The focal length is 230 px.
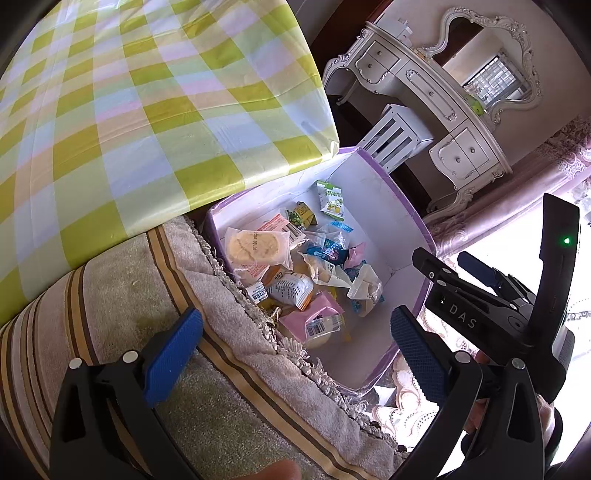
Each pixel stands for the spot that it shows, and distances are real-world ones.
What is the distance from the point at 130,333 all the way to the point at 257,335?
0.233 feet

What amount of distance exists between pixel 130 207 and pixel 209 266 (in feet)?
0.263

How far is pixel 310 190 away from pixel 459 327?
1.179 ft

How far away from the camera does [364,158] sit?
370mm

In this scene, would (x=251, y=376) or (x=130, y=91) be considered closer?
(x=251, y=376)

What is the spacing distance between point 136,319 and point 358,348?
28.2cm

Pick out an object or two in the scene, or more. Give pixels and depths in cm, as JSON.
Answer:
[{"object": "checked cloth", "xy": [129, 111], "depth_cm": 16.3}, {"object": "striped towel", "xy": [148, 281], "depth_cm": 10.8}]

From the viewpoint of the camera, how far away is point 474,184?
93.5 centimetres

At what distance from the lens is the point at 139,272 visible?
0.111 m

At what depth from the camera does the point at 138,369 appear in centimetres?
5.7

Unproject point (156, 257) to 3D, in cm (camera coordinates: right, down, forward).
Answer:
(-9.1, 0.7, 12.8)

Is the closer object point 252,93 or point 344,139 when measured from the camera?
point 252,93

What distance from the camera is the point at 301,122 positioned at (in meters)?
0.269

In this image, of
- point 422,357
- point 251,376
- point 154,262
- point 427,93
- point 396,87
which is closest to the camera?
point 422,357

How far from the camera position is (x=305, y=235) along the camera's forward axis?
1.123 feet

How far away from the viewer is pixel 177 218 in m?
0.181

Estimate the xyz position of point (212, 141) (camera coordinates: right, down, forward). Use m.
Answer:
(-0.082, -0.102, 0.196)

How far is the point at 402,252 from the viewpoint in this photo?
41.2cm
